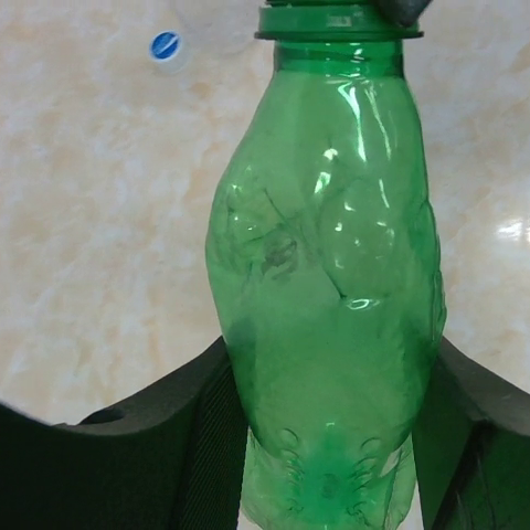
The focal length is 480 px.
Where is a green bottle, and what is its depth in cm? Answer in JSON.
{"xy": [324, 242], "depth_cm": 9.1}
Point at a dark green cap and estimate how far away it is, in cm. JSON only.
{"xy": [292, 21], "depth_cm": 8.4}
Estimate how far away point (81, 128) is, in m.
0.388
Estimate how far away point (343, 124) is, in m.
0.089
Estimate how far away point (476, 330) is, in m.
0.282
